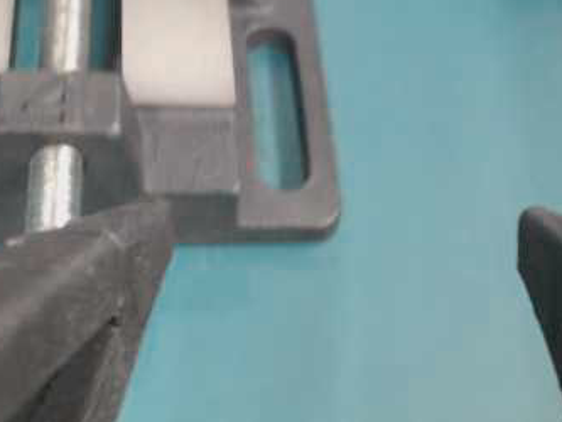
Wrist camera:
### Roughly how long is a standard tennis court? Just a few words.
About 24 metres (78 feet)

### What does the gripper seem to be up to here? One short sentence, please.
It seems to be working near a grey vise, though the exact task isn't clear.

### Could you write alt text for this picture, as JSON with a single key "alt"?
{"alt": "Close view of a grey vise with a metal screw and a pale block on a teal surface, with dark gripper fingers at either side."}

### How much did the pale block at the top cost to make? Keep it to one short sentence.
I can't tell what it cost from a photo.

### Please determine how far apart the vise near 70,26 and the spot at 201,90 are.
Approximately 0.041 meters.

